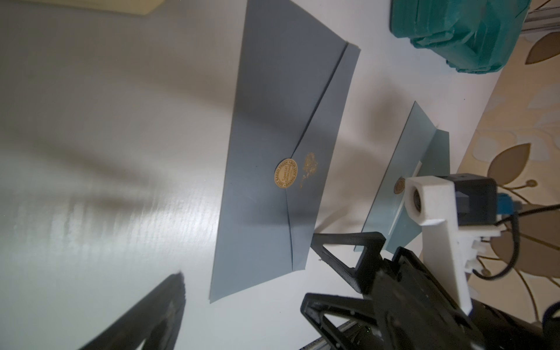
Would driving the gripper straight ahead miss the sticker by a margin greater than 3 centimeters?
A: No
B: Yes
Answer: A
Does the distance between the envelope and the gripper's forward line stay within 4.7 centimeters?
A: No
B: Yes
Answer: B
